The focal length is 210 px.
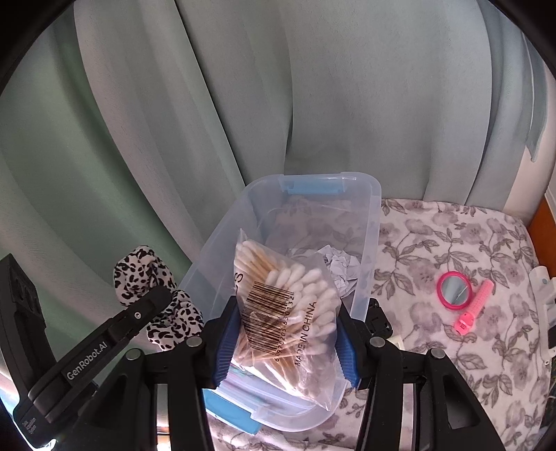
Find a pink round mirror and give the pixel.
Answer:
[453,290]

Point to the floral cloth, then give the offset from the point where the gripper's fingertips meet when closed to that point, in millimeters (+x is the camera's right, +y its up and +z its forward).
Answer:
(451, 235), offset (339, 54, 197)

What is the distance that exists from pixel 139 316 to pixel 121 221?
8.91 inches

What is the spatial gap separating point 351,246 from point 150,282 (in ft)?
1.12

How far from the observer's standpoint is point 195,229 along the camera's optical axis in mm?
315

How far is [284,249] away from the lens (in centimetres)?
44.1

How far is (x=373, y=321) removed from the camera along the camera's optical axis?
10.70 inches

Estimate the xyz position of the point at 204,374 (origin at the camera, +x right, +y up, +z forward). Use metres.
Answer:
(-0.028, -0.047, 0.063)

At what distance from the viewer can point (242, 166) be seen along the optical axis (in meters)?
0.39

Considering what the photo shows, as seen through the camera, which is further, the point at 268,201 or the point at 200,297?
the point at 268,201

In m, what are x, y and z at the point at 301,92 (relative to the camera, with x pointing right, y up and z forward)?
(0.032, 0.240, 0.273)

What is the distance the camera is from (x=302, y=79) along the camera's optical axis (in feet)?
0.82

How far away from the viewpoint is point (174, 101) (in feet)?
0.74

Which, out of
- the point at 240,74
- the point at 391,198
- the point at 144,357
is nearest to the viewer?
the point at 144,357

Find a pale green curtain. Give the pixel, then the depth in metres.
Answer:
[312,104], 0.288 metres

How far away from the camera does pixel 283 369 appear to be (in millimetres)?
96

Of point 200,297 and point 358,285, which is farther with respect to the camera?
point 200,297

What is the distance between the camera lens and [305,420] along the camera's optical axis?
0.373ft

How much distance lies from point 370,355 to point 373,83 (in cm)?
33.5

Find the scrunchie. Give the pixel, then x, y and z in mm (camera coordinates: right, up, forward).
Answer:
[146,273], at (-111, -24, 149)

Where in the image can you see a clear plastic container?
[374, 222]

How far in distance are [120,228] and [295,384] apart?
32.6 cm

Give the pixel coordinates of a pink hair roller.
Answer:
[474,307]
